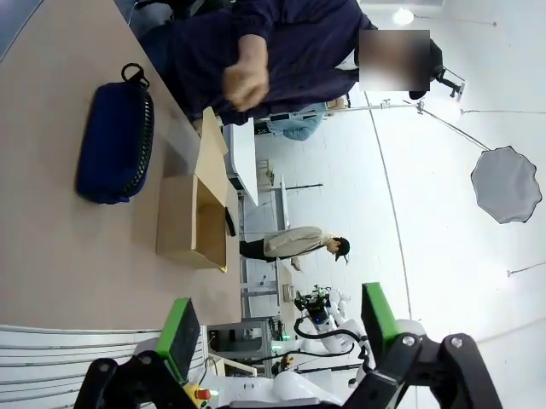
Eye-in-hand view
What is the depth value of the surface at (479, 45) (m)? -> 4.188
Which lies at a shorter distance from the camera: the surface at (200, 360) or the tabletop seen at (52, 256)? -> tabletop seen at (52, 256)
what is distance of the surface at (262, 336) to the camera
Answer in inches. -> 101.8
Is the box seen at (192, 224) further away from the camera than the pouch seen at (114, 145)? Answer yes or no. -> Yes.
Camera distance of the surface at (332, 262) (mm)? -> 4506
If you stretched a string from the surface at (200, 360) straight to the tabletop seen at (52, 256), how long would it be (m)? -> 0.903
